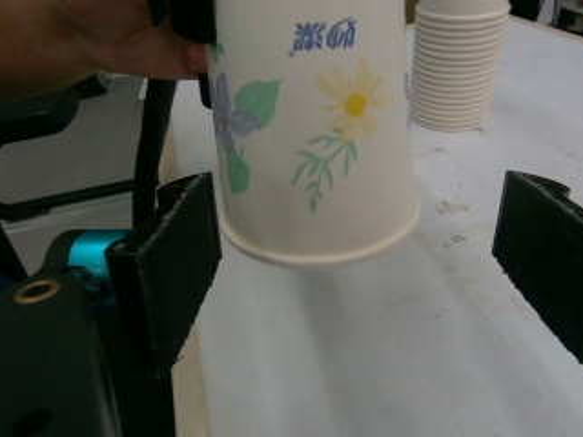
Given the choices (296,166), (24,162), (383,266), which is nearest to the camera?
(296,166)

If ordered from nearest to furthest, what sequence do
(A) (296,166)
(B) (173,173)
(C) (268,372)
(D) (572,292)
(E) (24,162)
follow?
(D) (572,292), (A) (296,166), (C) (268,372), (B) (173,173), (E) (24,162)

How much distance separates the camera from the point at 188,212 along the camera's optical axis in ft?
0.311

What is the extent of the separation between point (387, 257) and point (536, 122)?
21.5cm

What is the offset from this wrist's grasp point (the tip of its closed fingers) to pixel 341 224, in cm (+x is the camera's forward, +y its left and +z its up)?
(0.6, 0.4, 0.4)

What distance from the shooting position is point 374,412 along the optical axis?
0.169 meters

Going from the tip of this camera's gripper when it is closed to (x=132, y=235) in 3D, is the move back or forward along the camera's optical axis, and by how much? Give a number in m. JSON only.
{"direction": "back", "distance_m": 0.031}

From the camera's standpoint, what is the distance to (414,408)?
0.546 ft

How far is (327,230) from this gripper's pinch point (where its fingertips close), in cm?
1.1

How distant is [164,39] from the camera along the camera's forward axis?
0.210 metres

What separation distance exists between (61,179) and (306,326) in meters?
1.721

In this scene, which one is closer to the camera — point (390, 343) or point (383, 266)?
point (390, 343)

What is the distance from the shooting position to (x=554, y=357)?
17.3cm

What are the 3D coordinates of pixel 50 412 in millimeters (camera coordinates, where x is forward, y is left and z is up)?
(49, 28, -23)

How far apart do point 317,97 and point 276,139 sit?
1.6 cm

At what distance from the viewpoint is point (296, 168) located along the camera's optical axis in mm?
111

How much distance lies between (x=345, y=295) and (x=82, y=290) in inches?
6.48

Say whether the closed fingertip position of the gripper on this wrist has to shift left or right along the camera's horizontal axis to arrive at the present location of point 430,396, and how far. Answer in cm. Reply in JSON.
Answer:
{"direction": "right", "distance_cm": 4.3}

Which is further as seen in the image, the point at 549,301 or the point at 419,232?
the point at 419,232

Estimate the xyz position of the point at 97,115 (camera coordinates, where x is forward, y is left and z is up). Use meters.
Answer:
(2.127, 0.994, 0.532)

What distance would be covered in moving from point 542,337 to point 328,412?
10.8cm

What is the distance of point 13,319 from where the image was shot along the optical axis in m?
0.064

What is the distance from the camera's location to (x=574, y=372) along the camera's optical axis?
16.6 centimetres

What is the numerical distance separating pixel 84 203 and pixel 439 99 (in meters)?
1.458

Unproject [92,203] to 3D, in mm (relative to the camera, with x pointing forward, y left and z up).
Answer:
(1492, 715, 56)

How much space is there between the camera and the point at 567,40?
47.2 cm
